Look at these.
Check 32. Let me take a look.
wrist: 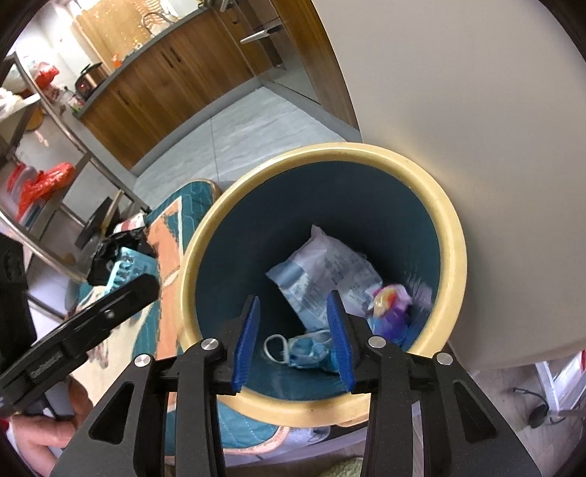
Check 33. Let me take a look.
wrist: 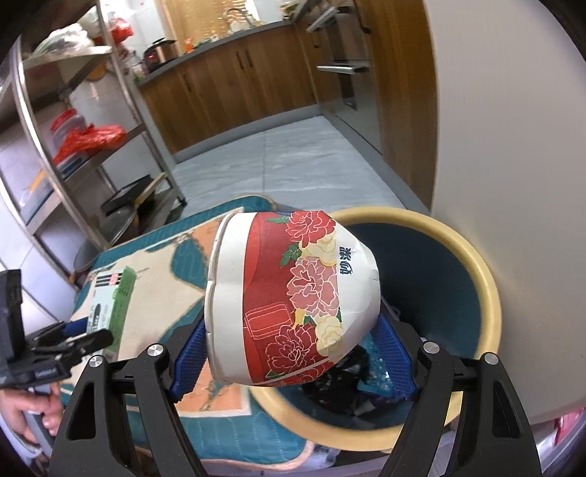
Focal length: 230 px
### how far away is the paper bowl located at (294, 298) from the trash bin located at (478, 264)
roughly 192 mm

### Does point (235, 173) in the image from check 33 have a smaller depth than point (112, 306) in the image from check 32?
no

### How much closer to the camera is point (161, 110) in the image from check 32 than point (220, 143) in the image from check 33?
331 mm

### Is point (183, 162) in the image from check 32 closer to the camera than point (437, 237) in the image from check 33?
no

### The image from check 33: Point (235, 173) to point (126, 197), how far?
roughly 575 mm

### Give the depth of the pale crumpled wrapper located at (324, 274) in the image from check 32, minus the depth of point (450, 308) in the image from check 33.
82 mm

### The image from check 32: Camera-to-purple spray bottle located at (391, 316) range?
roughly 278 mm

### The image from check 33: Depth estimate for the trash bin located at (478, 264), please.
roughly 168 mm

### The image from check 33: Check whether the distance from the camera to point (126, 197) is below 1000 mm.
yes

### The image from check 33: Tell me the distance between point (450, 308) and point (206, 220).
roughly 410 mm

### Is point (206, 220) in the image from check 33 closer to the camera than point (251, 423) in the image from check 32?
no

